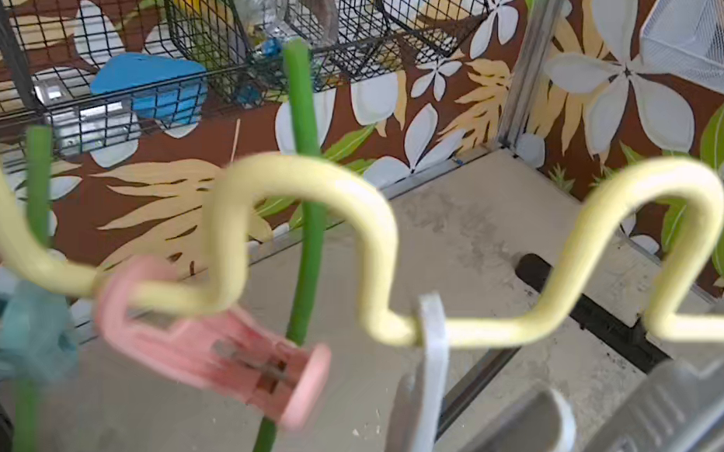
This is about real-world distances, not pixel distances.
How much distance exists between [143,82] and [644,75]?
0.657m

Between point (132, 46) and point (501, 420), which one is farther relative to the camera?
point (132, 46)

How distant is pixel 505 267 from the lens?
679 millimetres

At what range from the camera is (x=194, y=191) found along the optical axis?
1.933 feet

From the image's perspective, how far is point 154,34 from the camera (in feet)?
1.506

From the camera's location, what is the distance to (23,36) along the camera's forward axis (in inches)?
15.98

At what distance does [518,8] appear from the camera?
0.757 meters

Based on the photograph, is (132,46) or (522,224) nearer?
(132,46)

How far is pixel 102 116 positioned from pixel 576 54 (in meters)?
0.693

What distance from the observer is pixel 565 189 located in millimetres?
892

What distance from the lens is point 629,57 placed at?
2.324 ft

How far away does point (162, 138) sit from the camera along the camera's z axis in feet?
1.735

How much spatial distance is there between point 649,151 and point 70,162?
2.392ft

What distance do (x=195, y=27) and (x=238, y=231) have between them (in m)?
0.357

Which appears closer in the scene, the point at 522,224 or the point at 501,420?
the point at 501,420

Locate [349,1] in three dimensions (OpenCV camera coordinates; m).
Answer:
(-0.011, -0.228, 0.557)

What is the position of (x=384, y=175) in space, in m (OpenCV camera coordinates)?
(0.039, -0.074, 0.786)
